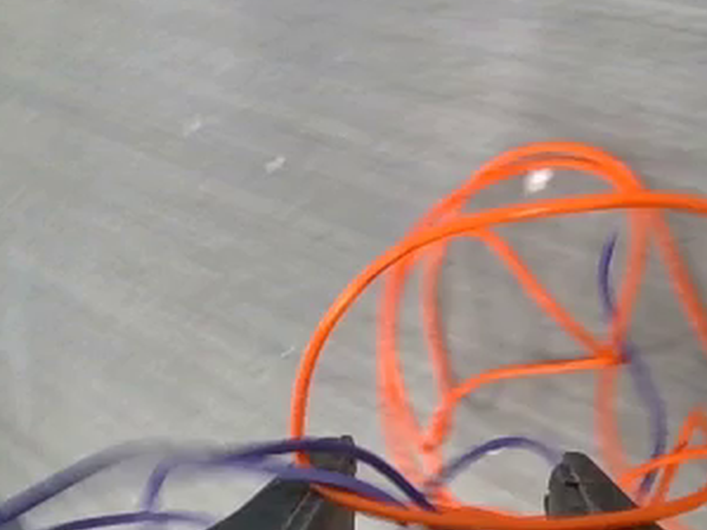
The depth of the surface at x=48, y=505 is 35.4 centimeters.
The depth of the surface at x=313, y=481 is 12.6 centimeters.
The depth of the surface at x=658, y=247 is 17.7 centimeters.
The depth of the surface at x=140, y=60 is 28.3 centimeters.
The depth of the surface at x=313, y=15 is 23.5 centimeters.
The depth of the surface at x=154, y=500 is 29.6 centimeters.
